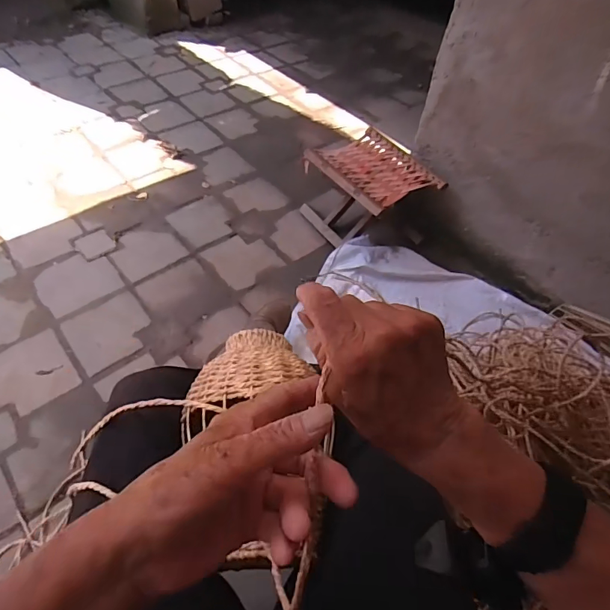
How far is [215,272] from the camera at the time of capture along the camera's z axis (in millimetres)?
1224

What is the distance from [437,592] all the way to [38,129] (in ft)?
6.29

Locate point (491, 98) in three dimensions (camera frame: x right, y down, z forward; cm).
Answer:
(44.7, -49.4, 102.5)

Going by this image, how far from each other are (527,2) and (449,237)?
1.995 ft

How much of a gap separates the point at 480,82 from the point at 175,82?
1.43 metres

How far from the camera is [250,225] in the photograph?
1.37 meters

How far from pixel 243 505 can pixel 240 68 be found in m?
2.27

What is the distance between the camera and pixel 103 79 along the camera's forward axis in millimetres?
1917

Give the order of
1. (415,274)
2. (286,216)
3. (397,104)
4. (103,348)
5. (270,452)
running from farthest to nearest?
(397,104) > (286,216) > (415,274) > (103,348) > (270,452)

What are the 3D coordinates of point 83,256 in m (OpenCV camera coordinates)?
(-0.638, -0.140, 1.233)

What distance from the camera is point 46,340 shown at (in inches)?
41.19

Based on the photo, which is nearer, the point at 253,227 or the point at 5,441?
the point at 5,441

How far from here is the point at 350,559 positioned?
425 millimetres

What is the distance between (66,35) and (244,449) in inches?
111.28

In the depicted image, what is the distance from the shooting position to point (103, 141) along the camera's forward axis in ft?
5.26

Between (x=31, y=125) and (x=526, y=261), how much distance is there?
182.6 cm

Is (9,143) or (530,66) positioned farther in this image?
(9,143)

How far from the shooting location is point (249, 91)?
194.7cm

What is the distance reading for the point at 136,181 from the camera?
1481mm

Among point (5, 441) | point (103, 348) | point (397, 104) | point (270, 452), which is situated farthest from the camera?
point (397, 104)

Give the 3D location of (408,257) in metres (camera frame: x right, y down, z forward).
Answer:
(0.313, -0.144, 1.288)

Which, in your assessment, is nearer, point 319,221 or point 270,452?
point 270,452

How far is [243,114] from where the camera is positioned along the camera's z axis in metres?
1.80
